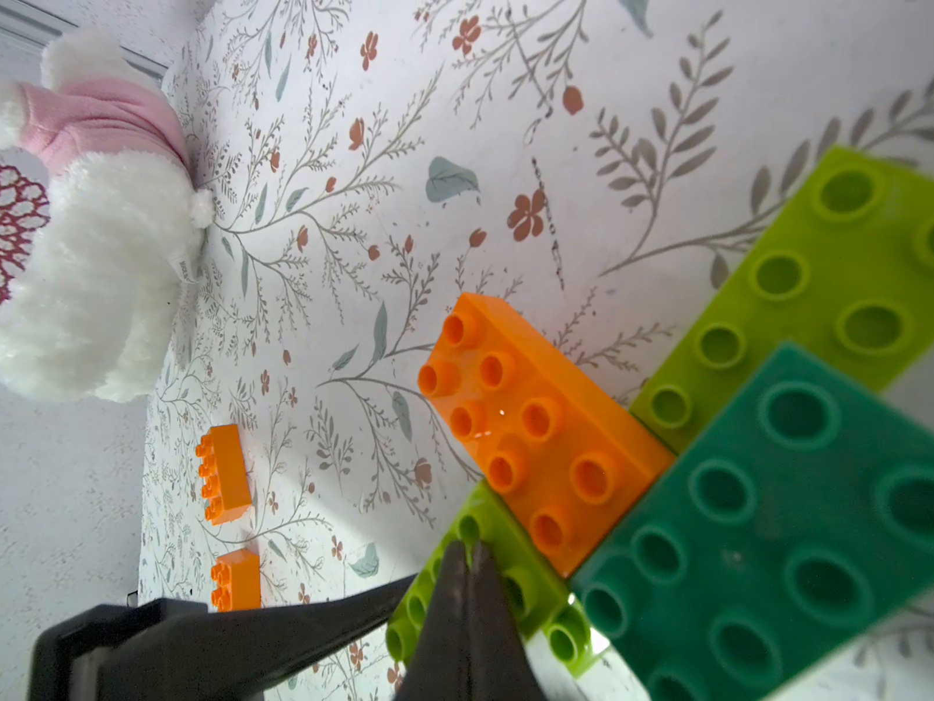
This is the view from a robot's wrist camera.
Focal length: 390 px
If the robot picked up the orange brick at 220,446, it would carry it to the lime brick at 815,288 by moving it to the right in the frame.
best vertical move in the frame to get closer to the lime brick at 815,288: up
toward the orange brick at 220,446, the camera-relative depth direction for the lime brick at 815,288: farther
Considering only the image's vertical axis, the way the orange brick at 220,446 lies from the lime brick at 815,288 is down.
